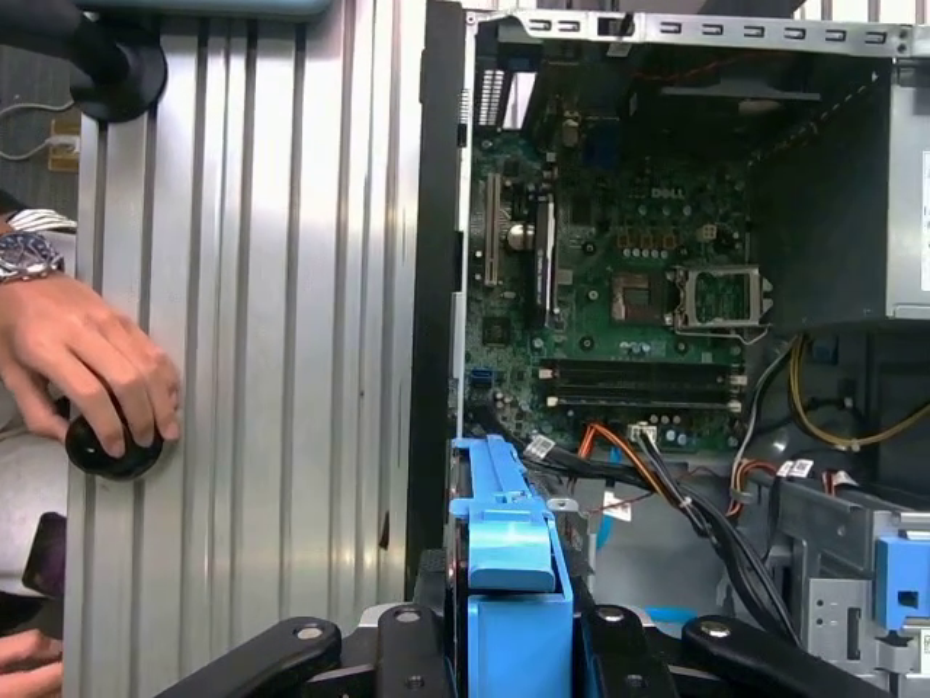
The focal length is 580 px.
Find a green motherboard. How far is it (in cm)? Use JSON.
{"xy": [641, 224], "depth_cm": 45.3}
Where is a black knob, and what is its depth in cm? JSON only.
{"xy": [89, 457], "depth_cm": 41.0}
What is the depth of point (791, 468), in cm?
38.4
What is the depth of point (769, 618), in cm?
34.7
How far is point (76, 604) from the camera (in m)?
0.46
